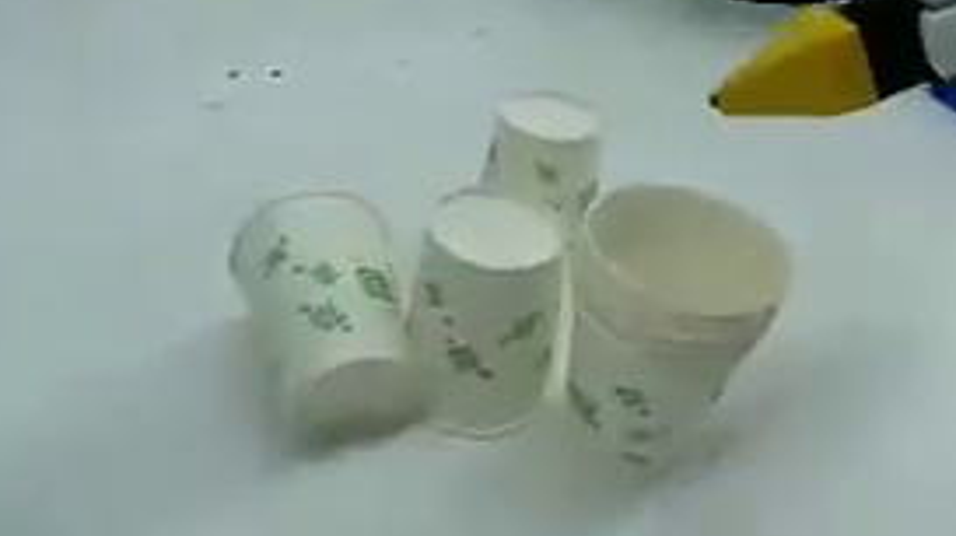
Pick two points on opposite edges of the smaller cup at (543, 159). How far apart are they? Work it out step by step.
True span ≈ 5.1 cm
Opposite edges: (492, 148), (595, 171)
Span in the image = √((595 - 492)² + (171 - 148)²) = 106 px
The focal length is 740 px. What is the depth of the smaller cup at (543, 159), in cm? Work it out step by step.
Distance from the camera = focal length · true span / span in the image = 740 · 5.1 / 106 = 35.6 cm
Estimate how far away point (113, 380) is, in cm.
29.0
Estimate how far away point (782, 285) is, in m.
0.248
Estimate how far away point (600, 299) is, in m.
0.253
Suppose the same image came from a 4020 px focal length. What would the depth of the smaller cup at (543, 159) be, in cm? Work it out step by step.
Distance from the camera = focal length · true span / span in the image = 4020 · 5.1 / 106 = 193.4 cm
